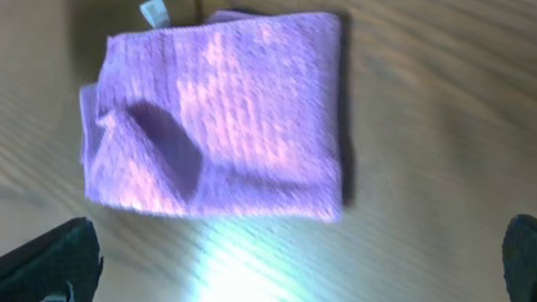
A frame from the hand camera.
Looking down from my wrist, is the cloth located at 210,102 off to my left? Write 1 for yes and 0 for no.
Answer: 1
Report the depth value at the cloth located at 210,102.
Answer: 256 mm
